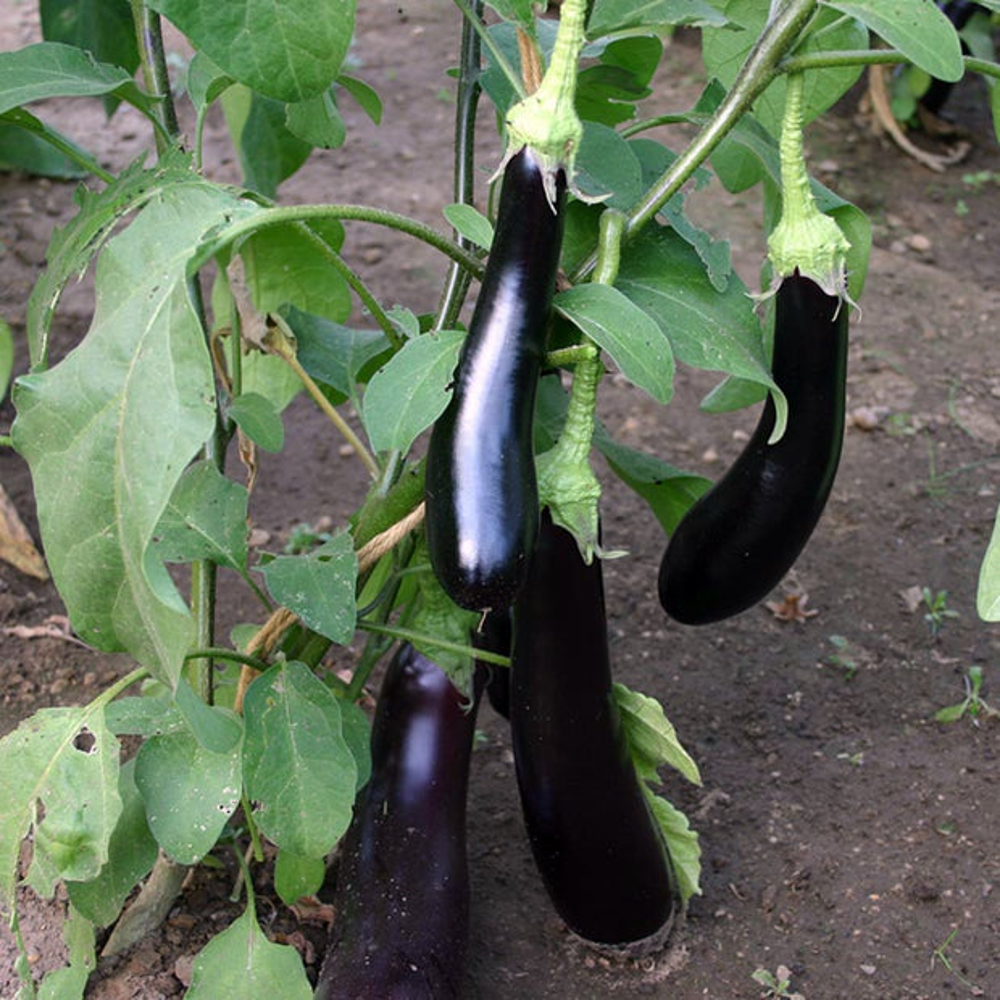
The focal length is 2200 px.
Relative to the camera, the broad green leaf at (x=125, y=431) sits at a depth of 93 cm.
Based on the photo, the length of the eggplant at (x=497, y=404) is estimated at 20 cm.
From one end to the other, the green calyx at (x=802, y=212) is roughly 10 cm.
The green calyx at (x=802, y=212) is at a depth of 103 cm.
